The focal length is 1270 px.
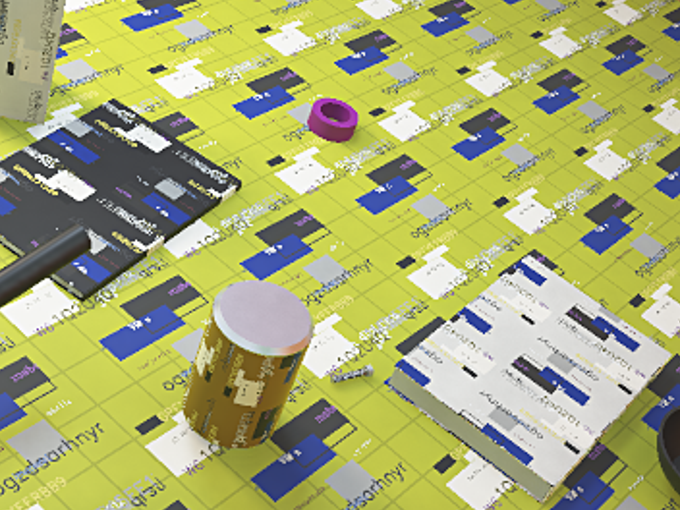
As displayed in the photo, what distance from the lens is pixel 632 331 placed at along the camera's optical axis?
1.141 meters

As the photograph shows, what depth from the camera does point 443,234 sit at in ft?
3.948

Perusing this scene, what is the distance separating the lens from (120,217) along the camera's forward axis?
1070 mm

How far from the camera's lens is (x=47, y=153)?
3.620 ft

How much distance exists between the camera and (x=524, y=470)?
0.982 metres

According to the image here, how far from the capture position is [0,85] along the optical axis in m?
1.114

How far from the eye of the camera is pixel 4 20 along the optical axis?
1.071 meters

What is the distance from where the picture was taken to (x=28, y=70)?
1.106 metres

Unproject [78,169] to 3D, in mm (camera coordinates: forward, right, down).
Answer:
(1100, -229, -75)

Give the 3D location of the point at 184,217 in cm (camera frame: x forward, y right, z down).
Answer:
(109.5, -13.5, -3.3)

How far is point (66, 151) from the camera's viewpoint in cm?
111.3
